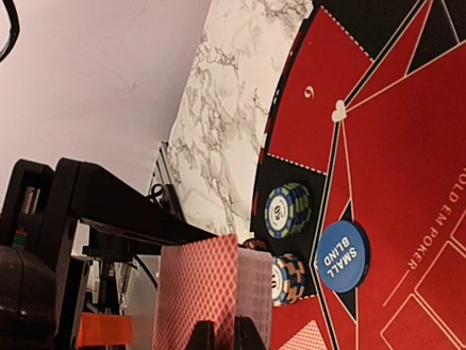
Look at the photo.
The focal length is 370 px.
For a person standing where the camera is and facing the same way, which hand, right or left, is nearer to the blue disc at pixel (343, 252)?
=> right
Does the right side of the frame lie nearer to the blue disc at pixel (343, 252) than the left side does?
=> yes
